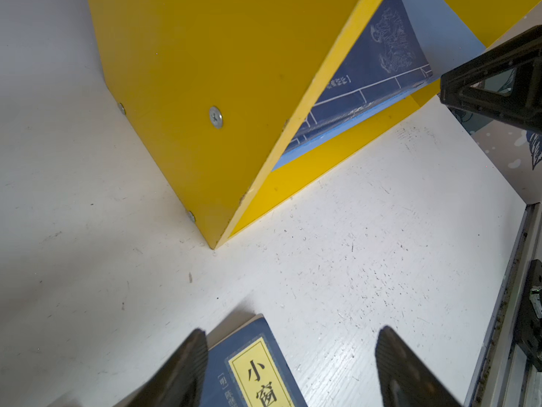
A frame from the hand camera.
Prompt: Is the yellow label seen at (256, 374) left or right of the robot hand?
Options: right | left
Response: left

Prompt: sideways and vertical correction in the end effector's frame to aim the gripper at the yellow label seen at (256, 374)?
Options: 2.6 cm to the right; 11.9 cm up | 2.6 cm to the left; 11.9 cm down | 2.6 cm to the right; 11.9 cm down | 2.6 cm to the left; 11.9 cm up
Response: 2.6 cm to the left; 11.9 cm down

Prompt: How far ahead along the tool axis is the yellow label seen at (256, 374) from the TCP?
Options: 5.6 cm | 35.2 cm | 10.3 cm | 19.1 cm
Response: 5.6 cm

